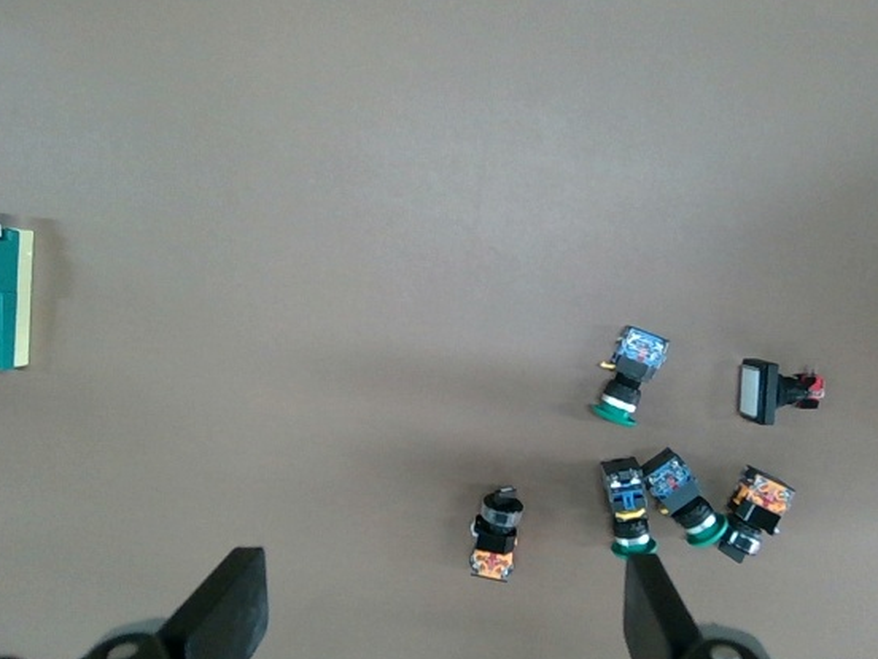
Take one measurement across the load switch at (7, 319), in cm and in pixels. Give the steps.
Actual span: about 12.0 cm
Edge pixels: (7, 228), (7, 370)
Apparent span = 370 - 228 = 142 px
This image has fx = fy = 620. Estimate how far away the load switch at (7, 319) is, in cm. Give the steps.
Depth = focal length * actual span / apparent span = 620 * 12.0 / 142 = 52.4 cm
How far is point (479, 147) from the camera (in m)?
0.504
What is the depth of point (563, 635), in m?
0.553
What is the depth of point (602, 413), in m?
0.497
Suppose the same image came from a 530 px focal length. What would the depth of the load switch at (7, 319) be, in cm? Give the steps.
Depth = focal length * actual span / apparent span = 530 * 12.0 / 142 = 44.8 cm
